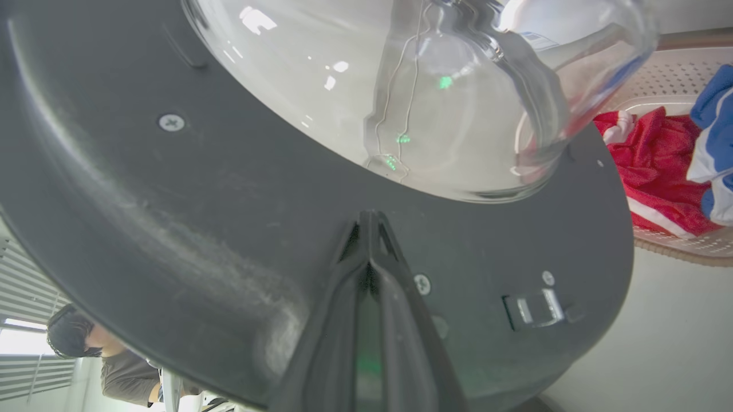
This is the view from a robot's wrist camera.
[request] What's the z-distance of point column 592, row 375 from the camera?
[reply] about 468 mm
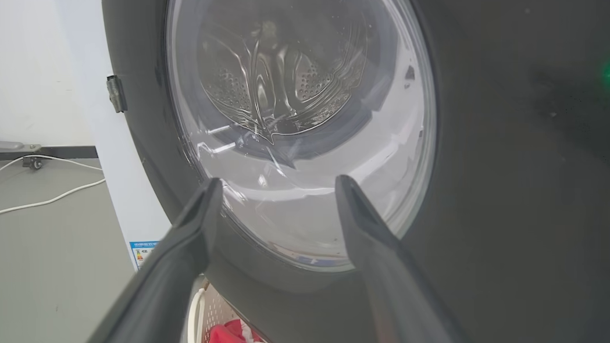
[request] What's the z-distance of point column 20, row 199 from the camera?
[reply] about 799 mm
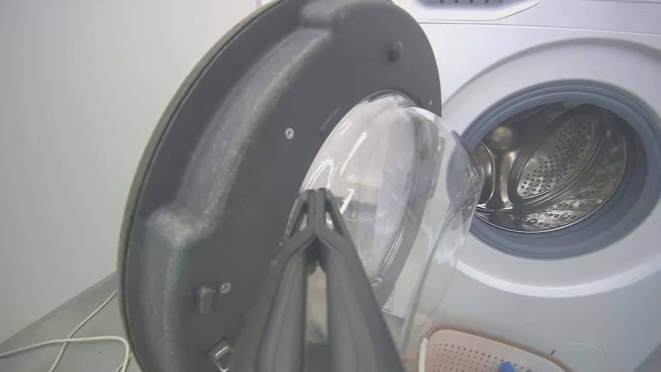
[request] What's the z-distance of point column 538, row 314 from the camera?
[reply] about 524 mm
